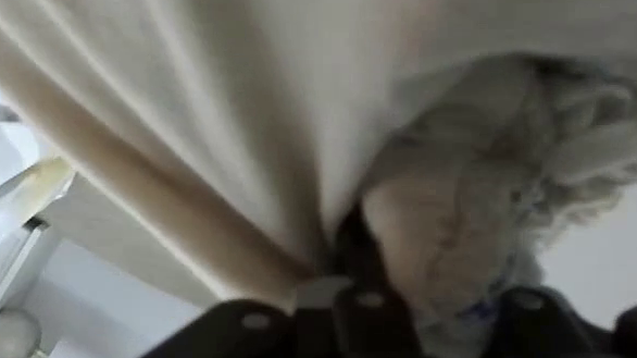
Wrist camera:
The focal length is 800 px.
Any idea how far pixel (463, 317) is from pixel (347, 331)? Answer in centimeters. about 2.3 cm
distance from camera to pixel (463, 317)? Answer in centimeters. about 12.9 cm
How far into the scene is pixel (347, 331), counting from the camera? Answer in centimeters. about 11.6 cm
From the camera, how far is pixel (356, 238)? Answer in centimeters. about 15.4 cm
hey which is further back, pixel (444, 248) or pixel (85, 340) pixel (85, 340)
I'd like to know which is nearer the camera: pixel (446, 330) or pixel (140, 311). pixel (446, 330)
